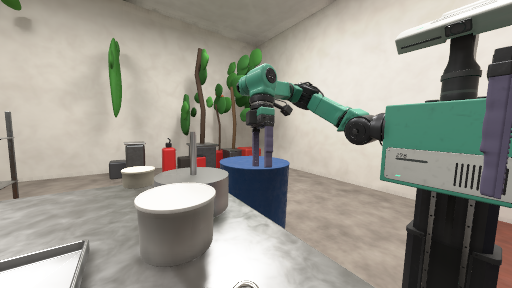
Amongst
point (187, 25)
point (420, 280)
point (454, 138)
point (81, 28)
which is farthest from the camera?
point (187, 25)

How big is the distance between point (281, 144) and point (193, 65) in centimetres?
363.6

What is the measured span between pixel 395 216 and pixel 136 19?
6.80 metres

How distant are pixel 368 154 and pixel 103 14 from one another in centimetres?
672.4

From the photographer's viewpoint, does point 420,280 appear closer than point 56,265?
No

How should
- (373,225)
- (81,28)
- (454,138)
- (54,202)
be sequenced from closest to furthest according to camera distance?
1. (454,138)
2. (54,202)
3. (373,225)
4. (81,28)

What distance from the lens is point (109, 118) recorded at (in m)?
4.43

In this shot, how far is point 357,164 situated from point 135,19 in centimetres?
638.8

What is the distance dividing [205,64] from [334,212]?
3.96 m

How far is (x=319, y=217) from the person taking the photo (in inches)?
97.42

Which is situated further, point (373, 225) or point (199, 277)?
point (373, 225)

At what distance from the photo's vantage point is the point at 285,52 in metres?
5.56

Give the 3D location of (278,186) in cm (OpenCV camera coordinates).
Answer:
(20.5, 38.7, 164.8)

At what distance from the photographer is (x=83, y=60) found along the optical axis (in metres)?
4.08

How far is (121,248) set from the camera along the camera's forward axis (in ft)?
1.45

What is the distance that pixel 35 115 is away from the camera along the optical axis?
3.73 metres

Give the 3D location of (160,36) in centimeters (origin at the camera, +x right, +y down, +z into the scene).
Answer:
(-259.1, -291.7, 491.6)

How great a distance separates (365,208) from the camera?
2.79 meters

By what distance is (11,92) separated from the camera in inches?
138.76

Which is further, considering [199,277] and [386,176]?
[386,176]

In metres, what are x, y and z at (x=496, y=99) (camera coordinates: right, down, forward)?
(0.193, -0.036, 0.145)

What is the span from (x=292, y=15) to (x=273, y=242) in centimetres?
576.9

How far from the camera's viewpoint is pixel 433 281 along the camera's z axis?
0.56m
